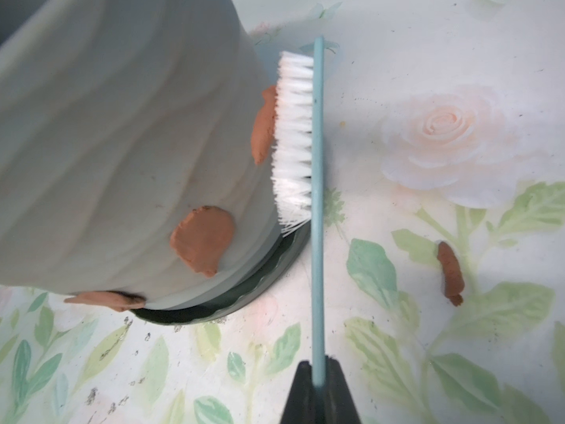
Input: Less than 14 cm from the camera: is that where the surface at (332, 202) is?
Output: no
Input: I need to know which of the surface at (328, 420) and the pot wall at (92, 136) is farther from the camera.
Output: the pot wall at (92, 136)
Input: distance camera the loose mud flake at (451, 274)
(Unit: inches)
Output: 6.2 in
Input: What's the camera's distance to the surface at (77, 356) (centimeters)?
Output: 26.9 cm
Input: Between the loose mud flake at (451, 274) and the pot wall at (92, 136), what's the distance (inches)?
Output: 7.6 in
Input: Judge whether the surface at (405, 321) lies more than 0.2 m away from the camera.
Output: no
